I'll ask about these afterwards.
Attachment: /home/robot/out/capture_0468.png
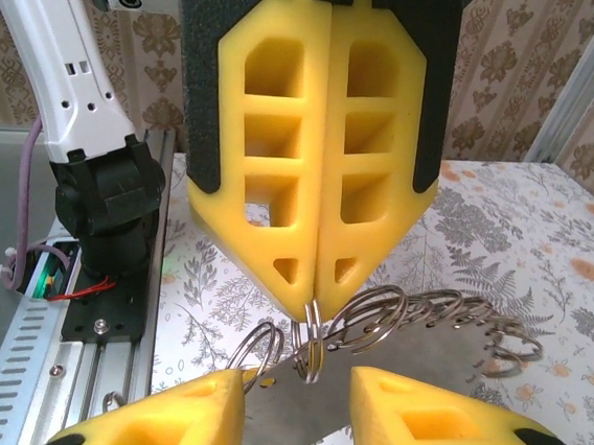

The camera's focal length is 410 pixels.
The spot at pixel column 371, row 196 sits 8.8 centimetres from the camera.
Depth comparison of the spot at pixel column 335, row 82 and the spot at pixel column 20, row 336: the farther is the spot at pixel column 20, row 336.
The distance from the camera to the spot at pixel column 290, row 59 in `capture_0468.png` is 7.5 centimetres.
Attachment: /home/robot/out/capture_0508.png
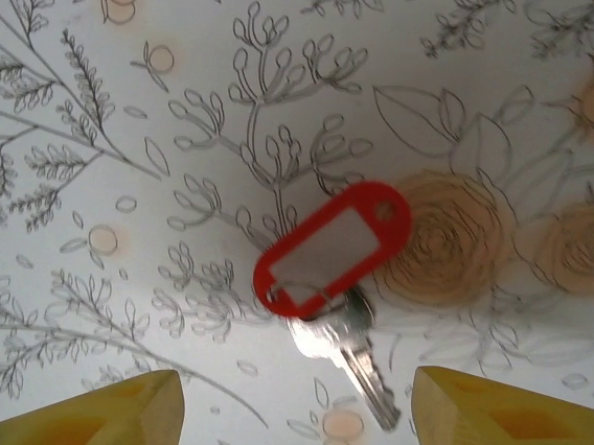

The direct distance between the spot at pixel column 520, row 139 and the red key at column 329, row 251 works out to 5.7 centimetres.
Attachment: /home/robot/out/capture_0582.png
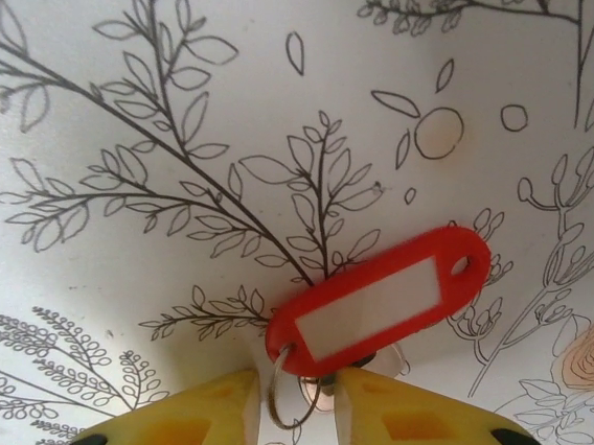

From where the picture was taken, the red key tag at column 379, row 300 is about 8.3 centimetres away.
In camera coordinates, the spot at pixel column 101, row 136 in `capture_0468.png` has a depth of 33.3 centimetres.
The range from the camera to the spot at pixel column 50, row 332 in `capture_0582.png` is 7.3 centimetres.
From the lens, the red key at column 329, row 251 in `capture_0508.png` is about 11.4 centimetres away.
